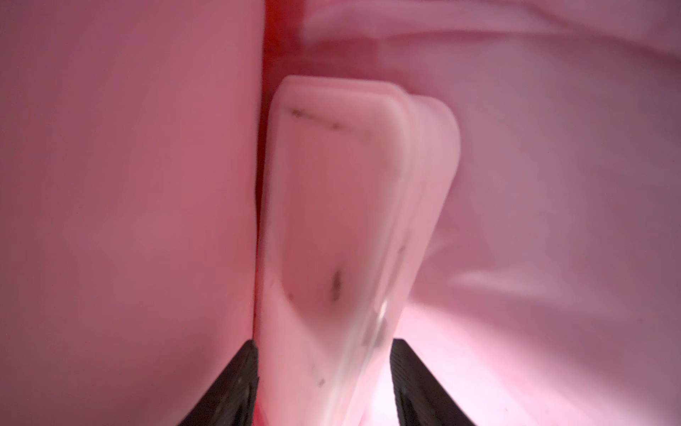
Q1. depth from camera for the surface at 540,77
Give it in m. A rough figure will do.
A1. About 0.07 m.

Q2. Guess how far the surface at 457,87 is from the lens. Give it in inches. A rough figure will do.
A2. About 3 in.

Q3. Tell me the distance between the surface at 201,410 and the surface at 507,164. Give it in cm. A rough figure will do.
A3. About 12 cm.

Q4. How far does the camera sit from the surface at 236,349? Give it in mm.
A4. About 142 mm.

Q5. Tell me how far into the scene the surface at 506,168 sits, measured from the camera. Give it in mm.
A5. About 85 mm.

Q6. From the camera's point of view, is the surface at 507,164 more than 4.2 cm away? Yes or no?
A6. Yes.

